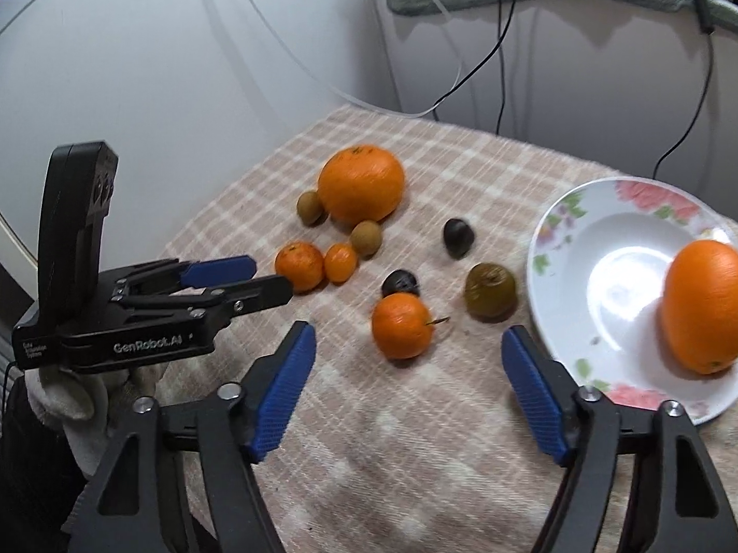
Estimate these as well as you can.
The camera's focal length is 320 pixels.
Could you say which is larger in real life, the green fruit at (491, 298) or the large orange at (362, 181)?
large orange
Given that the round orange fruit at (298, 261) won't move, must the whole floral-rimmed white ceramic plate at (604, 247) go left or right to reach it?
left
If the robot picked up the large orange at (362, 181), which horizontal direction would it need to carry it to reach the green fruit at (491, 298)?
right
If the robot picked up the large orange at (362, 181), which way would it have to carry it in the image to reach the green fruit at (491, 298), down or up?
down
